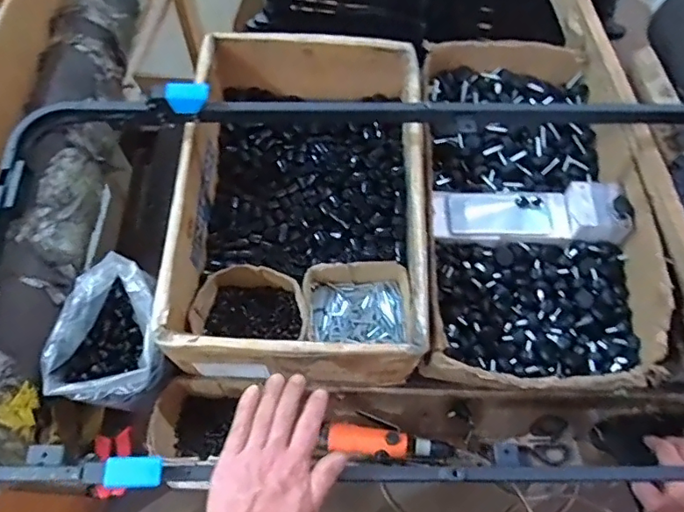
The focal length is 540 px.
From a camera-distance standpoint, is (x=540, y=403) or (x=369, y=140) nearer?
(x=540, y=403)

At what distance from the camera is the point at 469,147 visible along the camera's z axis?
941 mm

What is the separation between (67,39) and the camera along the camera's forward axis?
0.870m

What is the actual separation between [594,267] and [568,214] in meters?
0.092

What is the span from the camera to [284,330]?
0.807 m

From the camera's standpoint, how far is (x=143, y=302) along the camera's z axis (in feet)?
2.353

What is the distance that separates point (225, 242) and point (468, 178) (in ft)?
1.408

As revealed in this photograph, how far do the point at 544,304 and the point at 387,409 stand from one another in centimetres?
29.1

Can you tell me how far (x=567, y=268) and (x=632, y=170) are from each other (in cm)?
17.6

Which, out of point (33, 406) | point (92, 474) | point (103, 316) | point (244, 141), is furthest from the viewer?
point (244, 141)

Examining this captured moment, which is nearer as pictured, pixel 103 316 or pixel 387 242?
pixel 103 316

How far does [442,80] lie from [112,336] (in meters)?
0.689

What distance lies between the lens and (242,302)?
0.841 m

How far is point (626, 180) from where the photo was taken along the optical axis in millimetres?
830

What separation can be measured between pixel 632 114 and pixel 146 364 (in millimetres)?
741

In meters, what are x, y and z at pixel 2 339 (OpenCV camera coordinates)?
(-0.412, 0.101, 0.653)

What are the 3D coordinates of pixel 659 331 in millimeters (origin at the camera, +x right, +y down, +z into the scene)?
(425, 101, 721)

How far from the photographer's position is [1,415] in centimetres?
63.5

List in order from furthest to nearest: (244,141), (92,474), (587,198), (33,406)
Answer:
(244,141) → (587,198) → (33,406) → (92,474)

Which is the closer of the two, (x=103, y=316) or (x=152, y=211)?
(x=103, y=316)

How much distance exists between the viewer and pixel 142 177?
1.037 meters

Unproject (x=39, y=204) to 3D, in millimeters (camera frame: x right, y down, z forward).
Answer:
(-409, -69, 728)

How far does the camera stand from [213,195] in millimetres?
913
